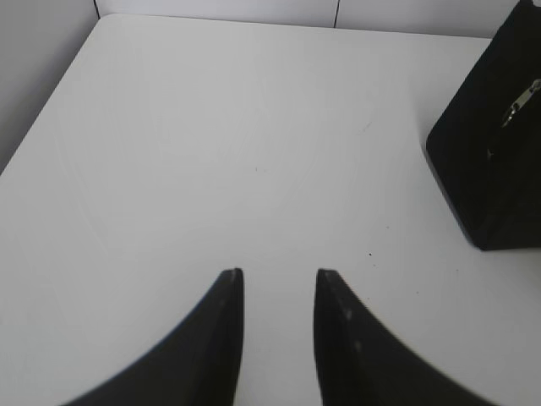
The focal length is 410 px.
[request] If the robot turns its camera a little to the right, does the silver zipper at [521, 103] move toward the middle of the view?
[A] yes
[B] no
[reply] A
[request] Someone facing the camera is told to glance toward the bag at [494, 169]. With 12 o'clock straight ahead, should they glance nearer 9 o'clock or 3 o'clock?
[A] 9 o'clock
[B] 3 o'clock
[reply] A
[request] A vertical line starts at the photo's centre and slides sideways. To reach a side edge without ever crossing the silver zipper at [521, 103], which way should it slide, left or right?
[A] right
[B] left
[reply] B
